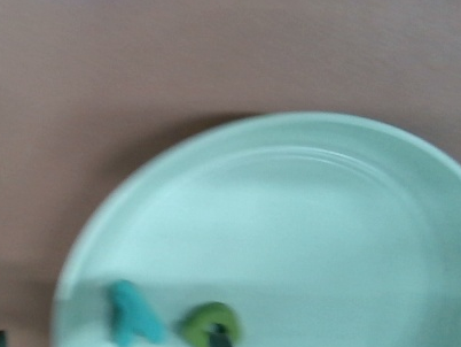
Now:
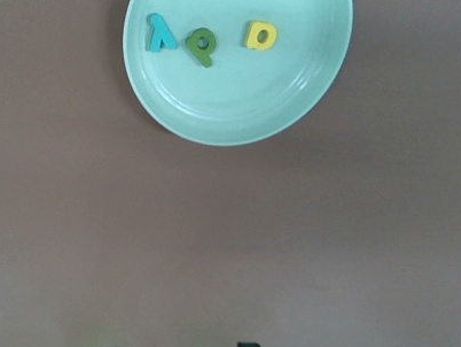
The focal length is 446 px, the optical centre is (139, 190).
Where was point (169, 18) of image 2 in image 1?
[148, 289]
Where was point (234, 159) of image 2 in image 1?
out of view
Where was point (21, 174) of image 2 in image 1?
out of view
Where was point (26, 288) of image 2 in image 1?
out of view
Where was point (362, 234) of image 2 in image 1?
out of view
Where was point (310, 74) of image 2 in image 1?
out of view
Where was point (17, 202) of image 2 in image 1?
out of view
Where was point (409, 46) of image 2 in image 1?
out of view
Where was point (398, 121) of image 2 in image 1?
out of view
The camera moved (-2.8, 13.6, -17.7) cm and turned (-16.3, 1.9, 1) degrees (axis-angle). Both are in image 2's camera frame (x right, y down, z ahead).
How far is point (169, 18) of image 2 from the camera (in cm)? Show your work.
In image 1: (148, 289)
Lens distortion: small
Without the rotation = (148, 289) rotated by (16.3, -1.9, -1) degrees = (134, 160)
Disparity in y = 160 - 18 = 142 px
Pixels from centre = 160 - 190 = -30 px
Depth = (focal length * move down - pixels from centre * move ahead) / disparity = (446 * 13.6 - (-30) * (-17.7)) / 142 = (6065.6 - 531) / 142 = 5534.6 / 142 = 39.0 cm
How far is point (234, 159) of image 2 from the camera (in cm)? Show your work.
In image 1: out of view, so can't triangulate
Depth ≈ 47.5 cm
